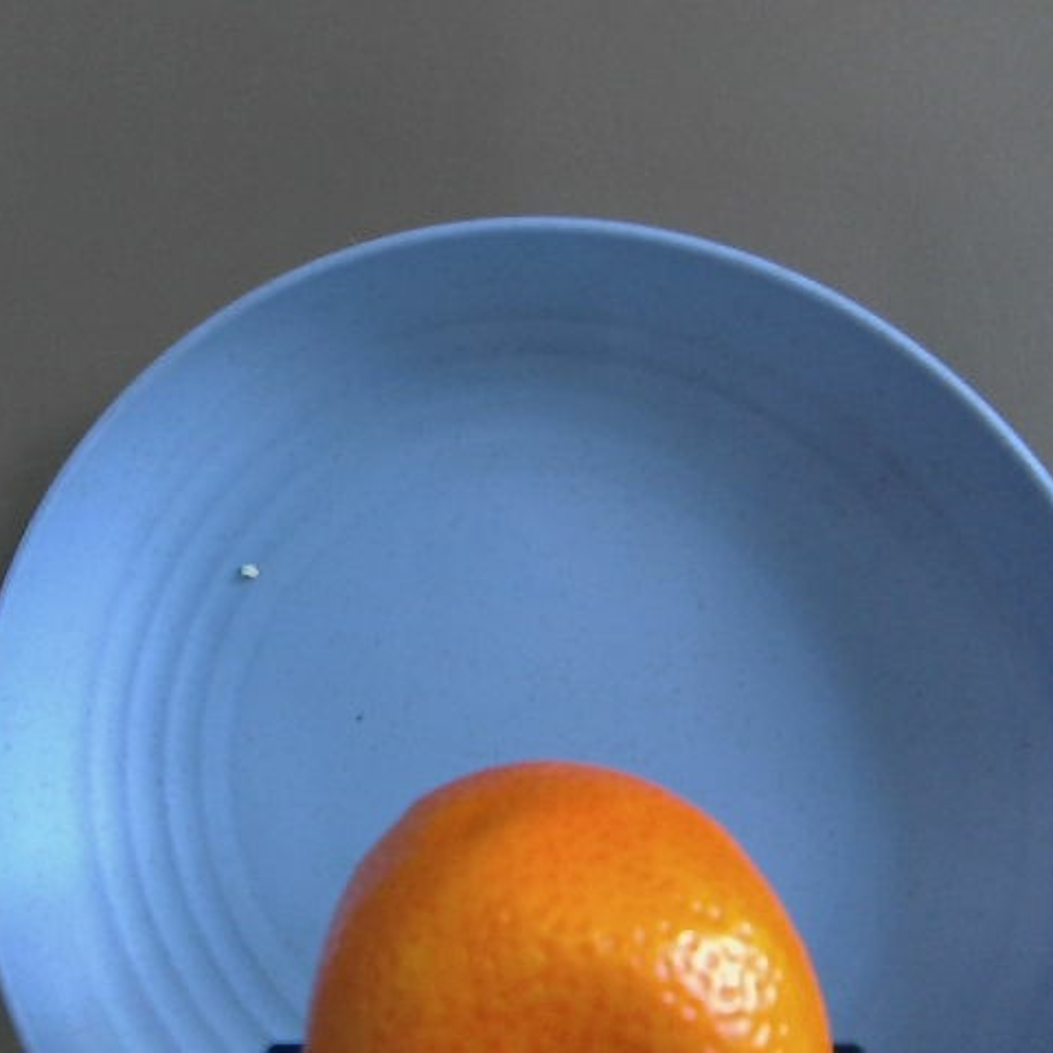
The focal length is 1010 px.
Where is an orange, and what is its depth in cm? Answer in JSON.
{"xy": [569, 924], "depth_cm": 11.5}
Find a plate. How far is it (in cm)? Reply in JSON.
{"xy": [536, 503], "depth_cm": 21.7}
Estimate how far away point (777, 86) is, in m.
0.211
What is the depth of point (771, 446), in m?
0.204
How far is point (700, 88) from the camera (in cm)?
21.5
